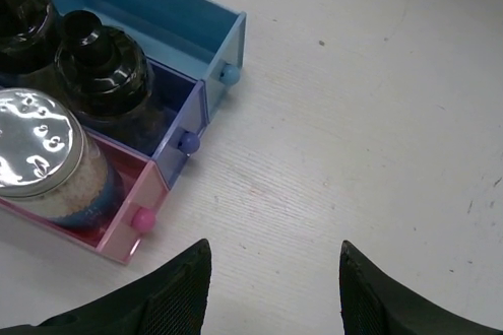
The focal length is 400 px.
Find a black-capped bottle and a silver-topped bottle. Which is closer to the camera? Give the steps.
Black-capped bottle: at (104, 69), depth ~ 25.3 cm
Silver-topped bottle: at (32, 157), depth ~ 19.9 cm
Depths: 19.9 < 25.3
Answer: silver-topped bottle
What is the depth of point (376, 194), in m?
0.387
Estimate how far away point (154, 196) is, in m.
0.328
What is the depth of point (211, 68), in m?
0.314
